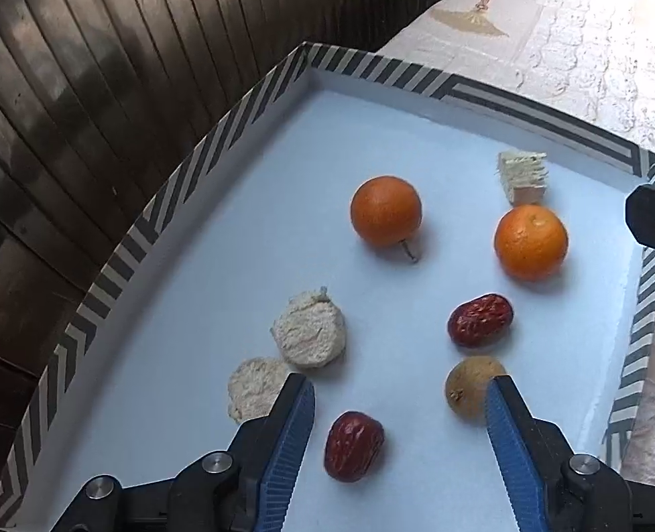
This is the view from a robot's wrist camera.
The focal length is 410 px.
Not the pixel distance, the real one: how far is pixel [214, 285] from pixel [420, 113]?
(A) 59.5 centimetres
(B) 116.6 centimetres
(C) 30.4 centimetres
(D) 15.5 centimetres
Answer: (D)
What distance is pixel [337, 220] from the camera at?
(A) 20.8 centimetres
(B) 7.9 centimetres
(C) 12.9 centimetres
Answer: (A)
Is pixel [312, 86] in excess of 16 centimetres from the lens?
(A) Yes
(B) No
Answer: (A)
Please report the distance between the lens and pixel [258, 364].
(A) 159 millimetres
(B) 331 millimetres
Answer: (A)
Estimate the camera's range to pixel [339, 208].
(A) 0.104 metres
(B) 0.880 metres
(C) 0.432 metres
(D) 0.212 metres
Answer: (D)
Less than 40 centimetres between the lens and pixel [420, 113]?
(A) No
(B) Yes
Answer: (B)
